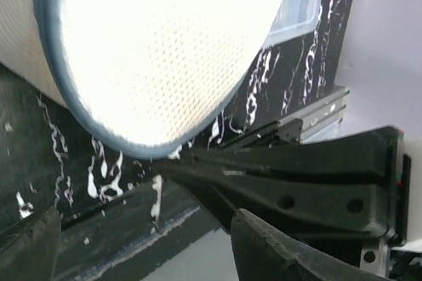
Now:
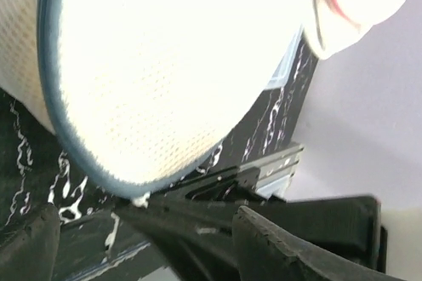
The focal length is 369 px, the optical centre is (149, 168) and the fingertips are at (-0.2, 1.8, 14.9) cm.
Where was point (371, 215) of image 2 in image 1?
[390, 144]
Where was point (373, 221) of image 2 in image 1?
[392, 150]
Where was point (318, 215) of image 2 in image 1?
[337, 149]
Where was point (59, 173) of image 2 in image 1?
[94, 154]
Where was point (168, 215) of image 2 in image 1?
[199, 164]
